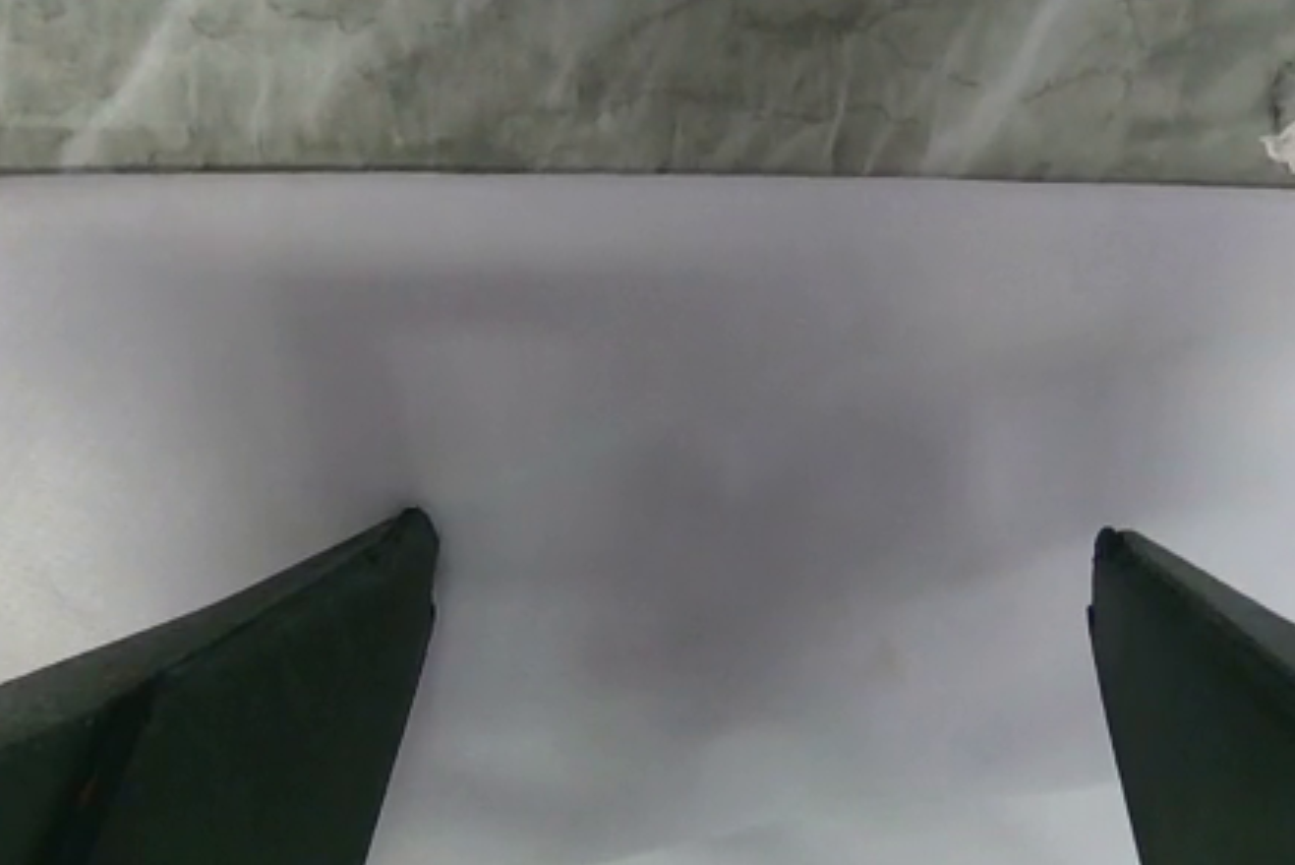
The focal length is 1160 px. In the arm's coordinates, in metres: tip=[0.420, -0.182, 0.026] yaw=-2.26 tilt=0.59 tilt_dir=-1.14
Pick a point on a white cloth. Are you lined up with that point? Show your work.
White cloth: at (756, 825)
Going straight down, the gripper lands at: (731, 503)
Offset right in the image ≈ 0.004 m
Offset up in the image ≈ -0.059 m
Image right, in the arm's axes = (cos(yaw), sin(yaw)) = (cos(-2.26), sin(-2.26)) = (-0.636, -0.772)
Image up, in the arm's axes = (-sin(yaw), cos(yaw)) = (0.772, -0.636)
Move = offset right × image right + offset up × image up = 0.004 × (-0.636, -0.772) + (-0.059) × (0.772, -0.636) = (-0.048, 0.034) m
New position = tip + move = (0.420, -0.182) + (-0.048, 0.034) = (0.372, -0.148) m
Length of the move = √((-0.048)² + 0.034²) = 0.059 m
Lined up (within 0.02 m)? 0.059 ≥ 0.02, so no
